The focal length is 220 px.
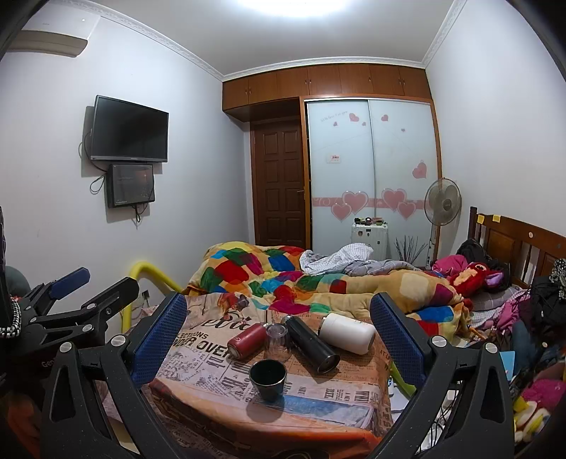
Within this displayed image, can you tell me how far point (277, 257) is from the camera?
1.343m

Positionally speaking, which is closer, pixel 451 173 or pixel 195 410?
pixel 195 410

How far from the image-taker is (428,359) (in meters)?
0.061

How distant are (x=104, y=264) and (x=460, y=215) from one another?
9.365ft

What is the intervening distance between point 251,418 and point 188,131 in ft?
7.251

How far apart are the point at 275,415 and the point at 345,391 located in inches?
6.22

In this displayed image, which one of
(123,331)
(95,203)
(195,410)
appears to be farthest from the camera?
(123,331)

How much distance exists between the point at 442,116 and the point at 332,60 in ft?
4.478

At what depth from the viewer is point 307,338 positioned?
48.5cm

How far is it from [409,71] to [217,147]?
8.240 feet

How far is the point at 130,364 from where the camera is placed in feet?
0.211

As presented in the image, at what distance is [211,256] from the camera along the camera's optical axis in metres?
1.233

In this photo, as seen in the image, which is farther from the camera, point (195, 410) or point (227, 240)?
point (227, 240)

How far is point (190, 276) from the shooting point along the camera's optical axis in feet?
6.551

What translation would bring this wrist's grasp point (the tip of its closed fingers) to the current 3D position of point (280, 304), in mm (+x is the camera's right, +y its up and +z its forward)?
(19, -259, 742)

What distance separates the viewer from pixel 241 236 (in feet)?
10.296

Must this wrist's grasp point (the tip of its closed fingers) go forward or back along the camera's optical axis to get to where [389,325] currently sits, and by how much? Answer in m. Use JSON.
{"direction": "back", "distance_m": 0.037}

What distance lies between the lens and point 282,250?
4.718ft

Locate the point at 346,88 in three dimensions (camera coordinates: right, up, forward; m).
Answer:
(0.777, 1.594, 1.931)

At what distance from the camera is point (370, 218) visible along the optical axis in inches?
80.98

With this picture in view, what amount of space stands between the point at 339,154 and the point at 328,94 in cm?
70.9

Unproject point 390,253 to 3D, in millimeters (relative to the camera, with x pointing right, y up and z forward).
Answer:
(1260, -223, 2162)

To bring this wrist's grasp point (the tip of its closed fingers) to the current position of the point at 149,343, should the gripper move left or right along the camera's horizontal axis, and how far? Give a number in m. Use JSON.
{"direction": "left", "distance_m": 0.059}

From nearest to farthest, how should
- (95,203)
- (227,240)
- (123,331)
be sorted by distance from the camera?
(95,203)
(123,331)
(227,240)

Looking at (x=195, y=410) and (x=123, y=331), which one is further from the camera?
(x=123, y=331)

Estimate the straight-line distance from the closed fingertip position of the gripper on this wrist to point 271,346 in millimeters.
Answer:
427

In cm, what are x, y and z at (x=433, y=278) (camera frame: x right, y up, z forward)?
(66.6, -19.1, 73.7)
